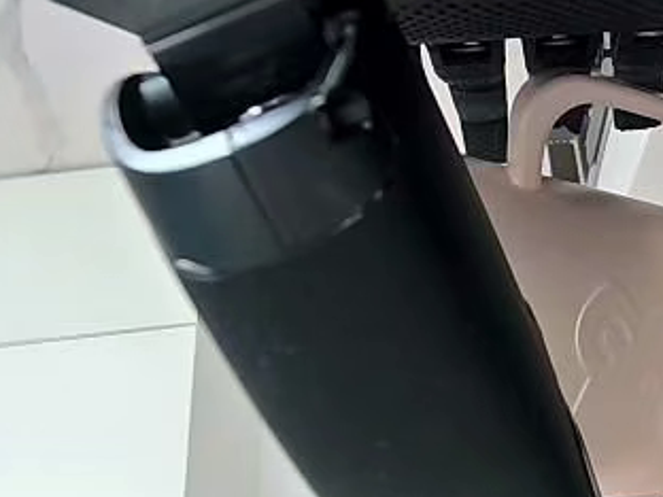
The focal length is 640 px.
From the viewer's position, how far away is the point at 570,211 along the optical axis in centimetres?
12.2

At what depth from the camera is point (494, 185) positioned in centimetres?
12.7

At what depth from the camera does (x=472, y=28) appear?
9.0 cm

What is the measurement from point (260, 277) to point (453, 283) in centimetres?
1.9

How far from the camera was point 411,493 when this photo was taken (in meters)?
0.074

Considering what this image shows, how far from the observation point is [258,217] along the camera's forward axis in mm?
62

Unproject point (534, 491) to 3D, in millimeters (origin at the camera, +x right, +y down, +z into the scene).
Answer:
(24, 29, 76)

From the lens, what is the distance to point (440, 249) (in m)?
0.065

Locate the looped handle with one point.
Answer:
(638, 130)

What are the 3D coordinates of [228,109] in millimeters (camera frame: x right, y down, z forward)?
(-10, -13, 64)

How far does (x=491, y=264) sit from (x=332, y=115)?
1.00 inches

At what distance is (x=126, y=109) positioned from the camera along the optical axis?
0.215 feet

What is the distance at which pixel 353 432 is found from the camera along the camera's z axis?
0.071m

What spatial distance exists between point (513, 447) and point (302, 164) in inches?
1.61
